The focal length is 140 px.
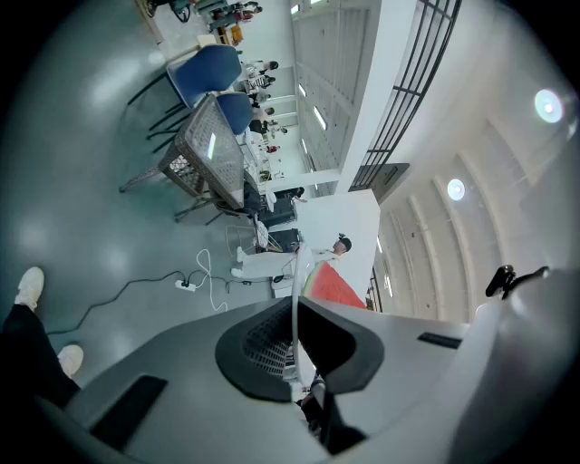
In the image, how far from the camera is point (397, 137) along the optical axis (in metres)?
2.35

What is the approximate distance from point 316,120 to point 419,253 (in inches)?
280.52

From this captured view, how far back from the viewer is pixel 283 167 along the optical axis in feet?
22.42

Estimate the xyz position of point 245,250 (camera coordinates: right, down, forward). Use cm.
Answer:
(-86.4, 38.2, 242.7)

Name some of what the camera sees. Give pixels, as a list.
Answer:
- watermelon [337,287]
- plate [296,294]

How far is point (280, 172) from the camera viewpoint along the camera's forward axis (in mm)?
6767

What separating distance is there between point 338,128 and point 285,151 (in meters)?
4.27

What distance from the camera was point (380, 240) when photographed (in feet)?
24.48

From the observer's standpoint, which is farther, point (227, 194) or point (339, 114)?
point (339, 114)

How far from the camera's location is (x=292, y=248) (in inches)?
121.15

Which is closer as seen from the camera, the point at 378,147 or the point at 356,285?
the point at 378,147

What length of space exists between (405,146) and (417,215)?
11.356 ft

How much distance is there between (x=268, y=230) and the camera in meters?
3.85

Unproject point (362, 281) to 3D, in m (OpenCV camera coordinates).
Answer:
(1.993, 1.461, 3.497)

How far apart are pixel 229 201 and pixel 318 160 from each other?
19.176 ft

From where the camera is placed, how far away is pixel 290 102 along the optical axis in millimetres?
5463

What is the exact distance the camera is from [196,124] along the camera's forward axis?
1.648 ft

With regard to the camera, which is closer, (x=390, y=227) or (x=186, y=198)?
(x=186, y=198)
